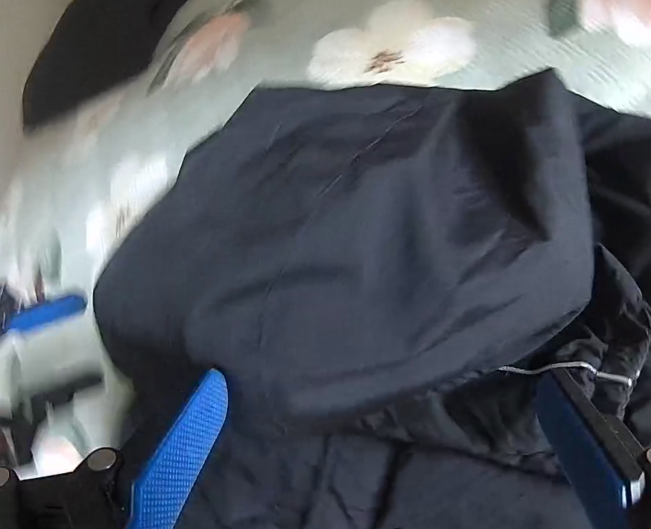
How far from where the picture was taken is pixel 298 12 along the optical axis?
20.72 inches

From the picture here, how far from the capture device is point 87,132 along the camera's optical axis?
73.1 centimetres

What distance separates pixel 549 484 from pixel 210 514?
306mm

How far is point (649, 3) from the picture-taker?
0.294m

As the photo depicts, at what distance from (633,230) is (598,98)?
14.6 centimetres

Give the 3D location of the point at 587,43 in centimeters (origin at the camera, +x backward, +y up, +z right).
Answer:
(-32.0, 22.4, 25.5)

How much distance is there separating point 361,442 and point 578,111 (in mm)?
320

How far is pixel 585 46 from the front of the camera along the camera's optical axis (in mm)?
320

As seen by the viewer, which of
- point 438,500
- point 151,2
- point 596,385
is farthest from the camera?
point 151,2

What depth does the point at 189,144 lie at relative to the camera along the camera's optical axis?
54.0 cm

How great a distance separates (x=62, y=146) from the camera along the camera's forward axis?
782 millimetres

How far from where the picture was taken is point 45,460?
0.541 meters

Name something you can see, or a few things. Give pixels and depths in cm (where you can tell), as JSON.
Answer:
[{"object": "bed", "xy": [524, 9], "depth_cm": 36.2}, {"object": "black jacket", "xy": [387, 244]}]

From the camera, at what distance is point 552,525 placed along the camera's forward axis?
0.740 ft

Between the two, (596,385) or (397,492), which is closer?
(596,385)

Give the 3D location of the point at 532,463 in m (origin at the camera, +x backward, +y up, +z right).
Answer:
(-0.246, -0.142, 0.140)

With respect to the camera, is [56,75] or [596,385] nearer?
[596,385]

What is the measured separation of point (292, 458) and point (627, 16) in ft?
1.810
